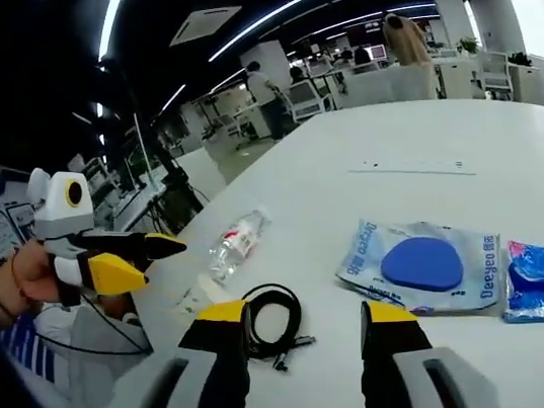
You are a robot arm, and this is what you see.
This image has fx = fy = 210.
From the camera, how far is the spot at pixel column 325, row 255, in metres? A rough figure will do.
0.32m
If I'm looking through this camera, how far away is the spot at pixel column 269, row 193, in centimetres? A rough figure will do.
57cm
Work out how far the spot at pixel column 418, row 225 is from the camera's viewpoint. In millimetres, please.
251mm
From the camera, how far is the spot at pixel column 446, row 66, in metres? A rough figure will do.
1.57m
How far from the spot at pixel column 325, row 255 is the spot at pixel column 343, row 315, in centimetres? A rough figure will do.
11cm
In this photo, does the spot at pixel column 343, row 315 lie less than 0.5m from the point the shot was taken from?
yes
